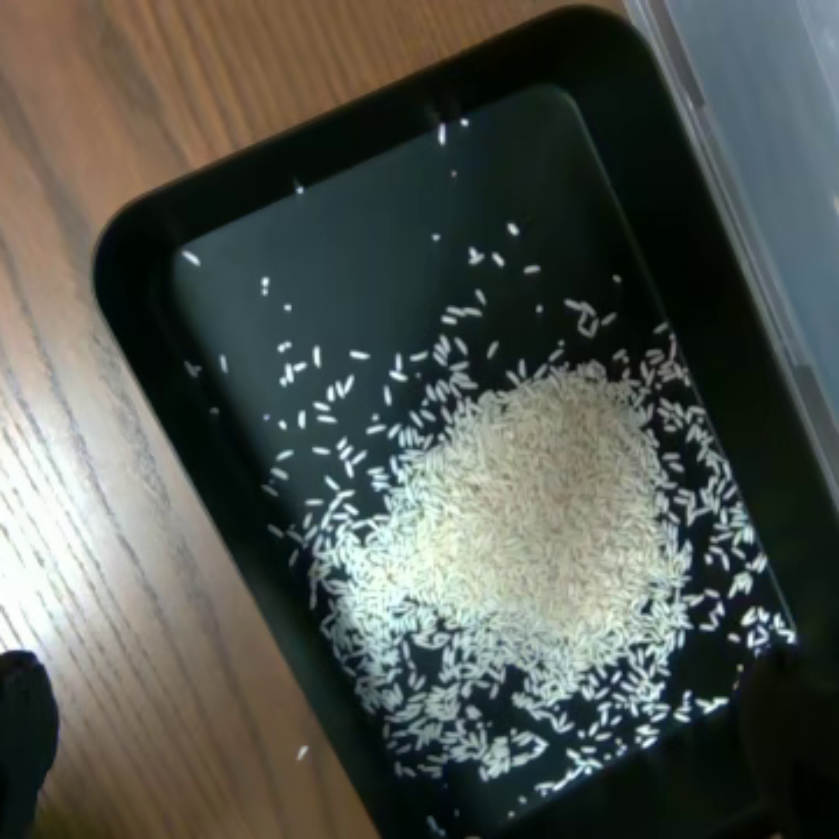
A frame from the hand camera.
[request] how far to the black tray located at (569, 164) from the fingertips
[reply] about 22.3 centimetres
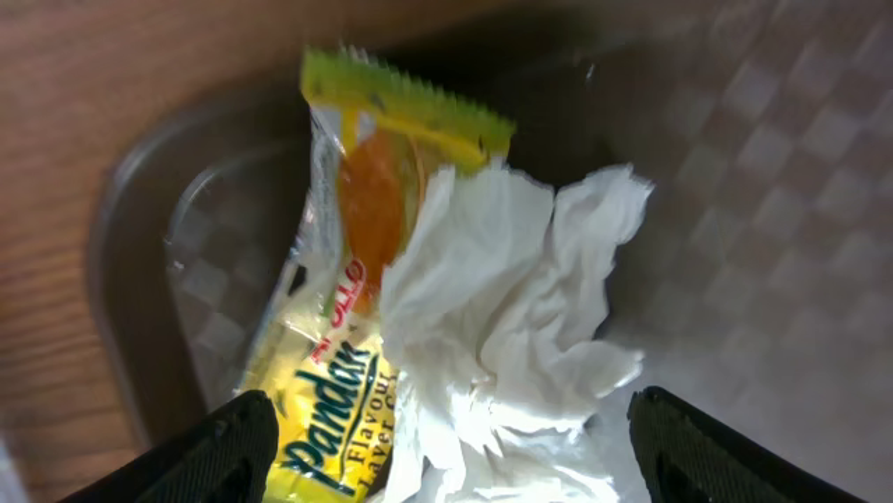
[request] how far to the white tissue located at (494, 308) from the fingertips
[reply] about 2.7 centimetres
